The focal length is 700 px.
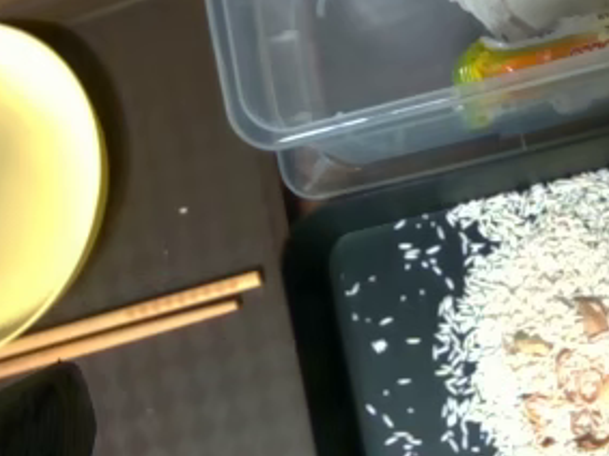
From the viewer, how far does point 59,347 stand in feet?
1.30

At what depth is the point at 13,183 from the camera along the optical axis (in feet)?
1.36

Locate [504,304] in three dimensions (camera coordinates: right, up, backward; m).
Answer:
(0.095, -0.037, -0.325)

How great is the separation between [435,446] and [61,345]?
202 millimetres

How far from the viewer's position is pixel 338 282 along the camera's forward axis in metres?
0.35

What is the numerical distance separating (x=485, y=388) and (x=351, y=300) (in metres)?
0.08

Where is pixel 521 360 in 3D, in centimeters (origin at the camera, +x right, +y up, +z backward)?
(10.1, -6.2, -31.9)

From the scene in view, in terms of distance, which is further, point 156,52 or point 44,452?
point 156,52

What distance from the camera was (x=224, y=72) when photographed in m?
0.27

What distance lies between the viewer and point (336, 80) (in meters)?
0.36

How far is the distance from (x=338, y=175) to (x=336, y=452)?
13.1 centimetres

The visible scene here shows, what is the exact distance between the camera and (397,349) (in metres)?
0.34

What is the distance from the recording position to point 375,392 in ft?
1.12

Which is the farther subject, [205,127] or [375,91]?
[205,127]

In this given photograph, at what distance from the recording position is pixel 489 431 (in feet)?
1.05

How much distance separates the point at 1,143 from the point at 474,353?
0.936 ft

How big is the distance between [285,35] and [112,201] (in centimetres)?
13.2

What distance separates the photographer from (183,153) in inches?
15.20

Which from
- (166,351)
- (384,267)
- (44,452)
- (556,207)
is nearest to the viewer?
(44,452)

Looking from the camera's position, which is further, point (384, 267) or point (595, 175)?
point (384, 267)

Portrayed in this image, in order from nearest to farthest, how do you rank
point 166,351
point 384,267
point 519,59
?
point 519,59 < point 384,267 < point 166,351

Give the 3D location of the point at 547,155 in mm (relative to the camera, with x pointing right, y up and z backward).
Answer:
(113, 33, -311)

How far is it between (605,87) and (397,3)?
127 millimetres
